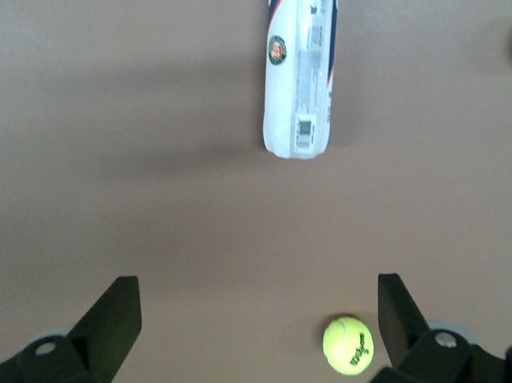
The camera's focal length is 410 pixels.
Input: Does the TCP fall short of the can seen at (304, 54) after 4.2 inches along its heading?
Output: yes
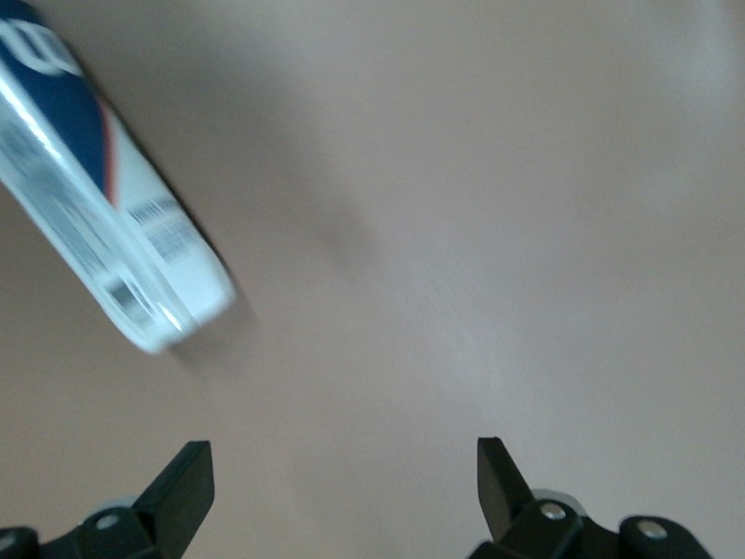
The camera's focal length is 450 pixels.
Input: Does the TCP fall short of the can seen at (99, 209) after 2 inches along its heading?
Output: yes
